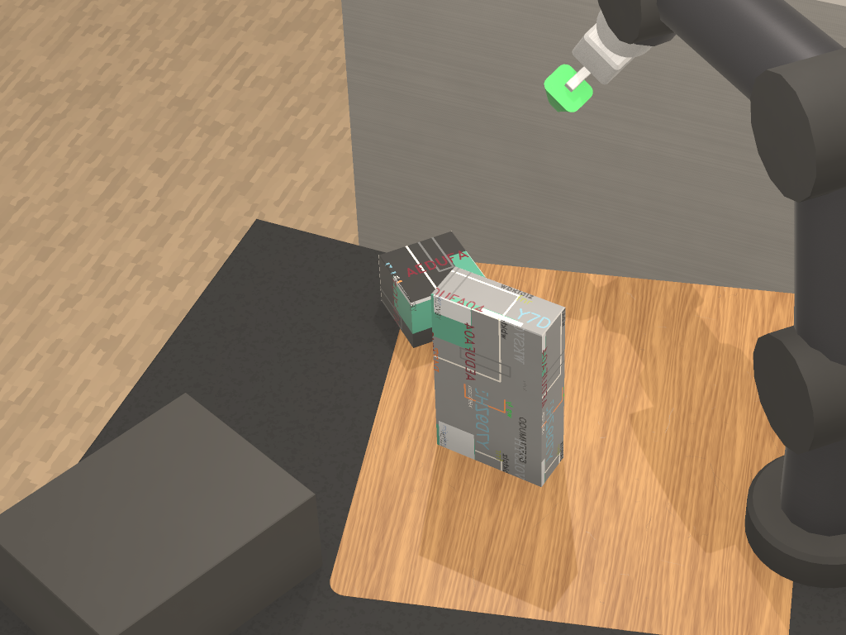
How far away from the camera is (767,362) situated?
5.139ft

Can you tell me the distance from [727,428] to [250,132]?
6.097 feet

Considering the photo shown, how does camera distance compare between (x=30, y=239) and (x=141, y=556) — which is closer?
(x=141, y=556)

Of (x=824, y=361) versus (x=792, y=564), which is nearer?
(x=824, y=361)

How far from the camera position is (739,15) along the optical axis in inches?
60.20

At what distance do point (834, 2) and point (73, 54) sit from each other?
6.784 feet

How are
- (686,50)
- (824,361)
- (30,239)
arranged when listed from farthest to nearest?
(30,239), (686,50), (824,361)

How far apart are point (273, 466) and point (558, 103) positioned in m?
0.406

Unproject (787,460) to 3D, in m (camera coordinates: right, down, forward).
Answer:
(0.271, 0.106, 1.620)

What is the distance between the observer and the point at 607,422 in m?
1.779

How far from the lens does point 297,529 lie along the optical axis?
1628 mm

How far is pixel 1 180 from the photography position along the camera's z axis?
344.2 cm

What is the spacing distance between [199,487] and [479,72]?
0.600m

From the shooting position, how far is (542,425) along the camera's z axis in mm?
1682

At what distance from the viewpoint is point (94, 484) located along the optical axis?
163.6 cm

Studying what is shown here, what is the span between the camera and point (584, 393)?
5.920 feet

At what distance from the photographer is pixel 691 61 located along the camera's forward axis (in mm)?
1949

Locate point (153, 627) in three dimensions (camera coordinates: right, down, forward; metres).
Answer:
(-0.193, 0.221, 1.557)

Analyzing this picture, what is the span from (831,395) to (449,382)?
1.069ft

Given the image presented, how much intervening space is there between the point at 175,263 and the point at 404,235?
43.28 inches

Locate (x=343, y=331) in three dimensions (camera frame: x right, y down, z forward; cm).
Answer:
(-6.8, 1.2, 187.0)

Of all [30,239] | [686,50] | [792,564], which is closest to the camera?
[792,564]

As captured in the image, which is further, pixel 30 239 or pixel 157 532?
pixel 30 239
